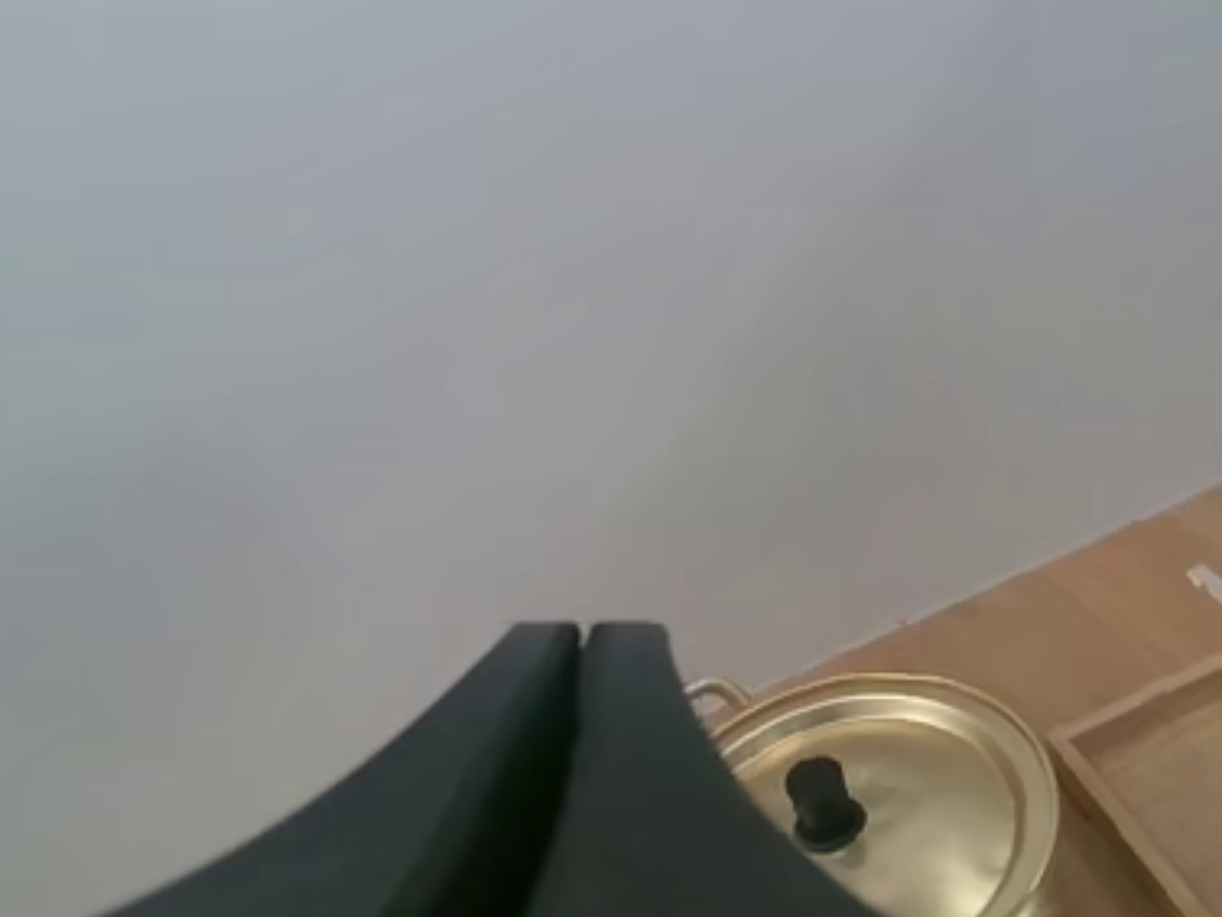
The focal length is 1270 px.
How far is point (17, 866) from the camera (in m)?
0.624
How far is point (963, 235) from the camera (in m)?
0.636
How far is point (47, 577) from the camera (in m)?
0.582
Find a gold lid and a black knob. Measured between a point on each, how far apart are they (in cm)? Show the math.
Gold lid: pixel (940, 817), depth ≈ 46.6 cm
Black knob: pixel (823, 811), depth ≈ 46.1 cm
Offset across the image ≈ 4.4 cm
Depth offset = 46.6 − 46.1 = 0.5 cm
Straight-line distance = √(offset across the image² + depth offset²) = √(4.4² + 0.5²) = 4.4 cm
